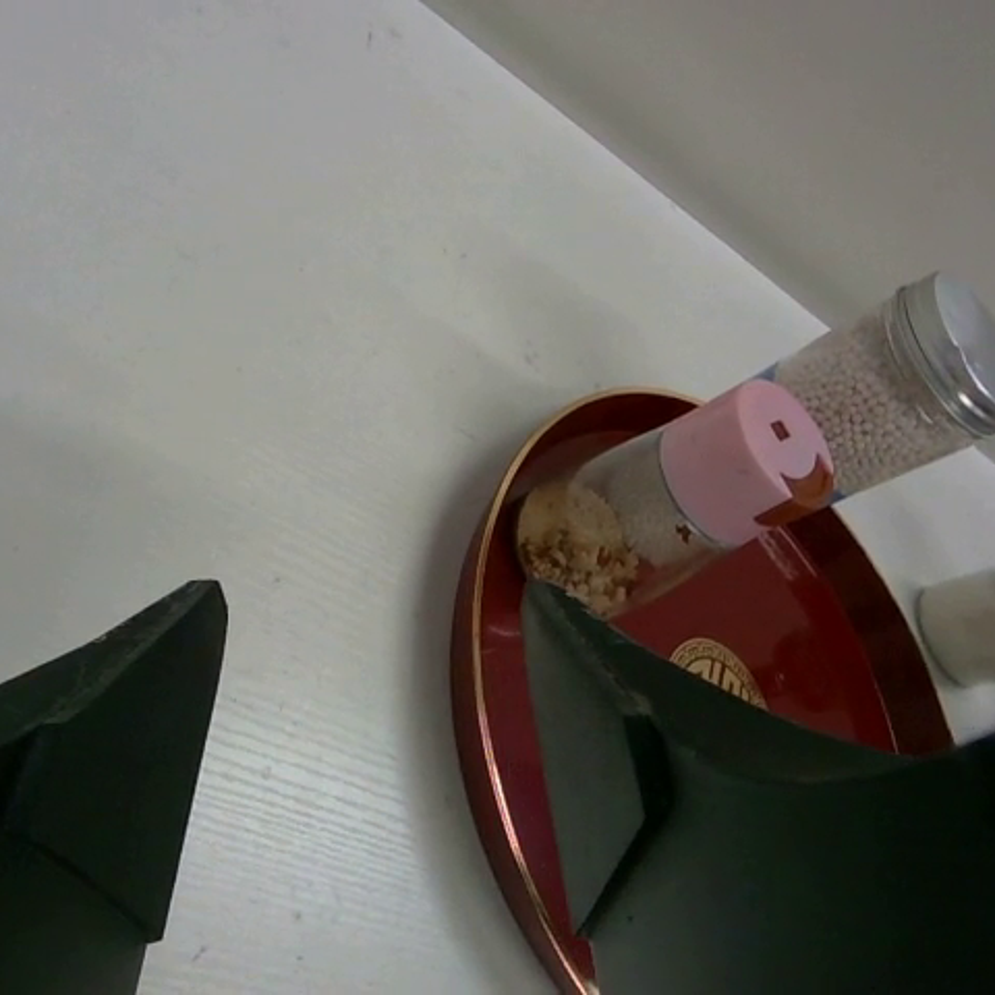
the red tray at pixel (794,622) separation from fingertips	34.1 centimeters
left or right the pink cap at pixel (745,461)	right
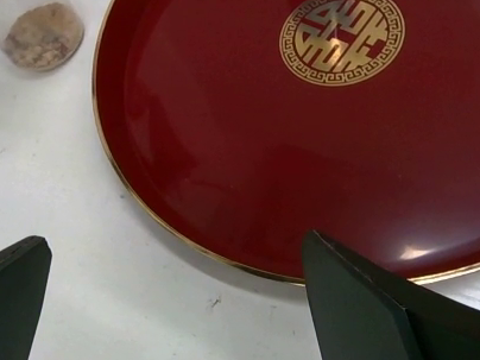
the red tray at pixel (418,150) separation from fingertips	15.0 centimeters
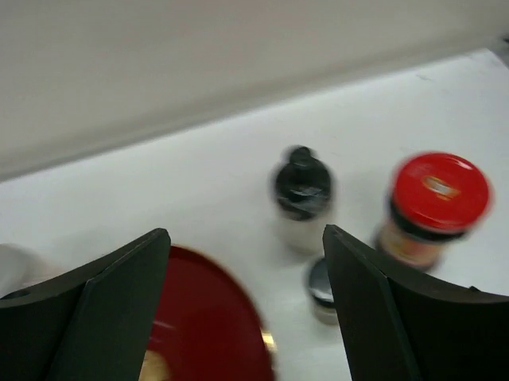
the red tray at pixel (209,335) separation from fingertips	23.3 centimeters
